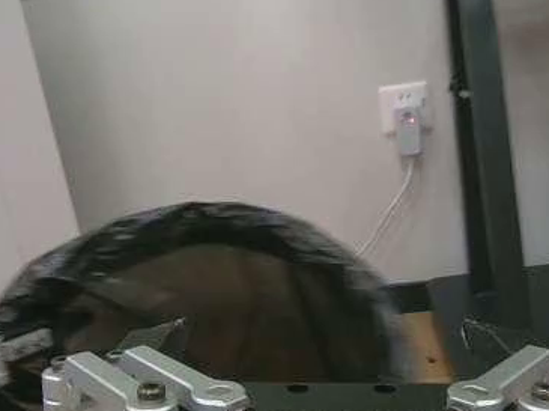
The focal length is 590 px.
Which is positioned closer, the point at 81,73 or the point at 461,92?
the point at 461,92

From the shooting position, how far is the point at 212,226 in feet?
1.12

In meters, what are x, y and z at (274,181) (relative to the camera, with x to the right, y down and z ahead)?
(0.001, -0.046, 1.115)

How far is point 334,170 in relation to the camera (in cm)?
109.1

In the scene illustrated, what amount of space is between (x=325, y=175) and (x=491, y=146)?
39.3 centimetres

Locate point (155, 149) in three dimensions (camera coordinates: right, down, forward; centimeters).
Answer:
(-22.6, -10.7, 113.2)

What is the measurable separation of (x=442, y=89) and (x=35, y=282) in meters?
0.85

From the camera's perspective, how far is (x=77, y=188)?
1.17 metres

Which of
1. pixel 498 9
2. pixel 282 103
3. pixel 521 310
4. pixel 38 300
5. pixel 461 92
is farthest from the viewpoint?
pixel 282 103

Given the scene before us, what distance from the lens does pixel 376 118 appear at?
3.449 ft

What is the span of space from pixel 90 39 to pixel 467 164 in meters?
0.70

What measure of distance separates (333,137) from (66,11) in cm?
53.7

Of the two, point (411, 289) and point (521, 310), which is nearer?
point (521, 310)

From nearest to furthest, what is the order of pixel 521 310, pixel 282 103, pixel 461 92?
1. pixel 521 310
2. pixel 461 92
3. pixel 282 103

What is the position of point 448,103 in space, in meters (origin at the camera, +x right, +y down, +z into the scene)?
(0.308, -0.181, 1.024)

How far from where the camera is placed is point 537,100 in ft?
3.27

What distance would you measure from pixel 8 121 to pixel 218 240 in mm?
542

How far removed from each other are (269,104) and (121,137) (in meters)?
0.30

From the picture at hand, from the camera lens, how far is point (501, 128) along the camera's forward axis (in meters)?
0.74

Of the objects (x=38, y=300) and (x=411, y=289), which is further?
(x=411, y=289)

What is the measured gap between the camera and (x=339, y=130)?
42.05 inches

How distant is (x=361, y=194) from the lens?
3.595ft

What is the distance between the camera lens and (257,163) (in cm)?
111.0
